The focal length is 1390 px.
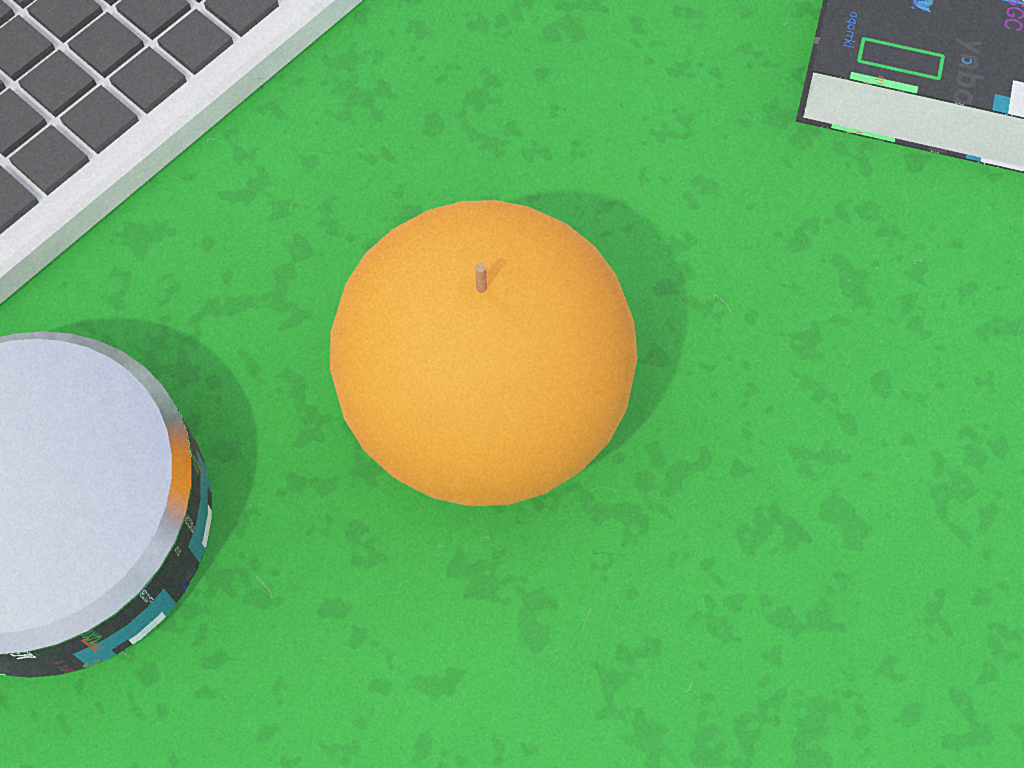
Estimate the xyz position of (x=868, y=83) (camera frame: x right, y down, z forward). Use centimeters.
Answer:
(10.3, -8.7, 40.2)

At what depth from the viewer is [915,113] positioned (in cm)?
41.1

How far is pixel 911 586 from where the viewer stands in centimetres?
36.9

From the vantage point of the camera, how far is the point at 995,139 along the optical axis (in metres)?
0.41

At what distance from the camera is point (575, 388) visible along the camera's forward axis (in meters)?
0.33

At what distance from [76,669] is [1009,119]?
11.79 inches

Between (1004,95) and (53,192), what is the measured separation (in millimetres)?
276

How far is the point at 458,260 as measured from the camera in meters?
0.33

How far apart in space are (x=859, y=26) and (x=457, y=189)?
0.421 ft

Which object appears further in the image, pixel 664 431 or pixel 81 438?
pixel 664 431

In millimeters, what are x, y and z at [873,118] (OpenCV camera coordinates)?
(109, -80, 418)

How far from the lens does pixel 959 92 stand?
40.1 centimetres

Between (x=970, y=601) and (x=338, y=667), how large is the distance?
167 millimetres

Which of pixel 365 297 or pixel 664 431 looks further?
pixel 664 431

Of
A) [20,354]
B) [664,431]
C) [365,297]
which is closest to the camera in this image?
[365,297]

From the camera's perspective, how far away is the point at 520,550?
14.65 inches

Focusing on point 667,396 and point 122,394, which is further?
point 667,396

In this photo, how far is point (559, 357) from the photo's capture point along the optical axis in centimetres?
32.2

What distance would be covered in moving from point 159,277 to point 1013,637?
257 millimetres

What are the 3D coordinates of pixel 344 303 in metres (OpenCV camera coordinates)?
(-0.041, -0.020, 0.342)

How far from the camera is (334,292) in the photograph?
1.322 ft

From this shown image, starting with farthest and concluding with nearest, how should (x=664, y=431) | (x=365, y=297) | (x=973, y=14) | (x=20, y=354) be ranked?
(x=973, y=14)
(x=664, y=431)
(x=20, y=354)
(x=365, y=297)

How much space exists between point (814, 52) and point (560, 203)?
0.320 feet
